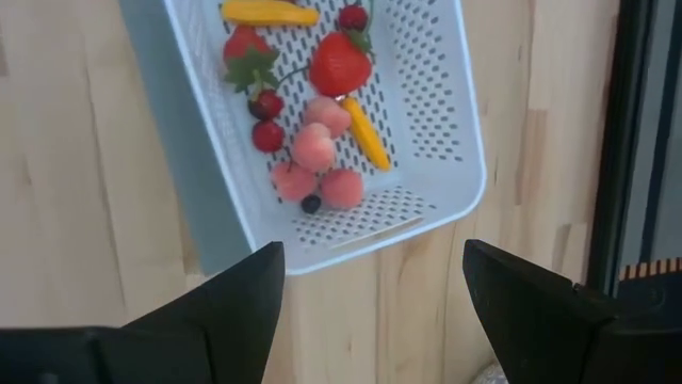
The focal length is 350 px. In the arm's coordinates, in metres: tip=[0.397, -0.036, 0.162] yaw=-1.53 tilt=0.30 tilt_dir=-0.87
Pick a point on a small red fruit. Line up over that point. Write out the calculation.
Small red fruit: pixel (269, 132)
Going straight down, the gripper lands at: (309, 185)
Gap right in the picture ~ -0.027 m
Gap up in the picture ~ 0.037 m
Picture right, in the arm's axes = (cos(yaw), sin(yaw)) = (cos(-1.53), sin(-1.53)) = (0.041, -0.999)
Picture up, in the arm's axes = (-sin(yaw), cos(yaw)) = (0.999, 0.041)
Move = gap right * picture right + gap up * picture up = -0.027 * (0.041, -0.999) + 0.037 * (0.999, 0.041) = (0.036, 0.028) m
Goal = tip + move = (0.397, -0.036) + (0.036, 0.028) = (0.433, -0.008) m
Distance to move = sqrt(0.036**2 + 0.028**2) = 0.046 m
Lined up already (within 0.02 m)? 0.046 >= 0.02, so no
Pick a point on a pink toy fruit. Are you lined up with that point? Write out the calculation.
Pink toy fruit: pixel (342, 188)
Going straight down, the gripper lands at: (309, 185)
Gap right in the picture ~ 0.024 m
Gap up in the picture ~ -0.003 m
Picture right, in the arm's axes = (cos(yaw), sin(yaw)) = (cos(-1.53), sin(-1.53)) = (0.041, -0.999)
Picture up, in the arm's axes = (-sin(yaw), cos(yaw)) = (0.999, 0.041)
Move = gap right * picture right + gap up * picture up = 0.024 * (0.041, -0.999) + (-0.003) * (0.999, 0.041) = (-0.002, -0.024) m
Goal = tip + move = (0.397, -0.036) + (-0.002, -0.024) = (0.395, -0.060) m
Distance to move = sqrt((-0.002)**2 + (-0.024)**2) = 0.024 m
Lined up (within 0.02 m)? 0.024 >= 0.02, so no
